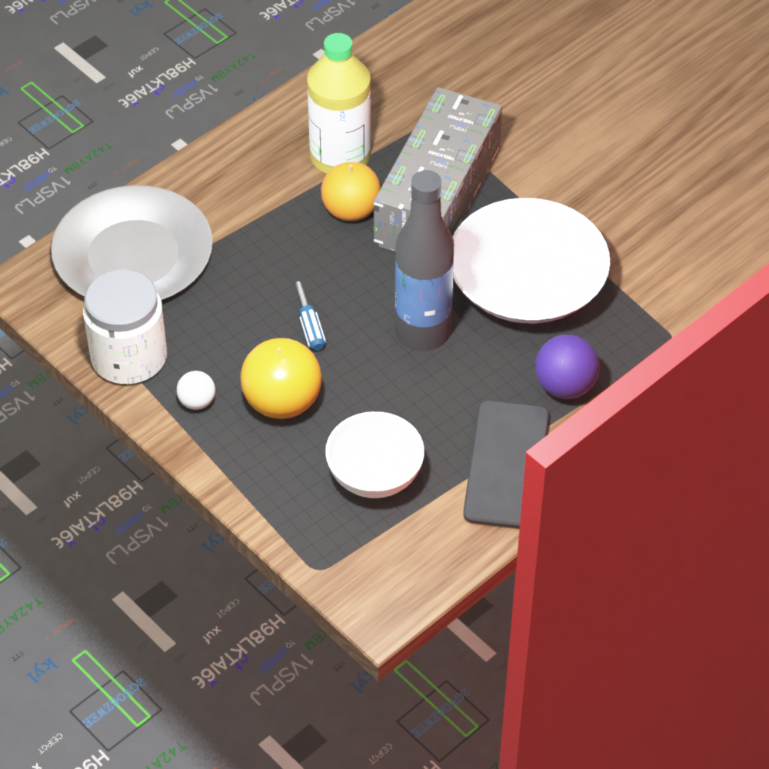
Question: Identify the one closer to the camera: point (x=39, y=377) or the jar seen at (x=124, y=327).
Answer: the jar seen at (x=124, y=327)

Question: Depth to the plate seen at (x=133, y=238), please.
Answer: 8.1 feet

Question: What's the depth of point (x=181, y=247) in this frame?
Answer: 8.1 feet

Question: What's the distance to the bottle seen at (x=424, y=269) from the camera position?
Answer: 7.5 feet

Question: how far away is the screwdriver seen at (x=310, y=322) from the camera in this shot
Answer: 7.8 feet

